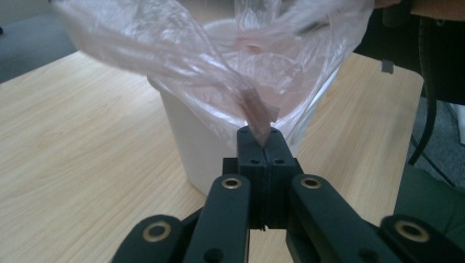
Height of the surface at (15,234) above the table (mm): 0
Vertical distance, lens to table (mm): 254
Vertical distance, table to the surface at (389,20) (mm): 158
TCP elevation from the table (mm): 167
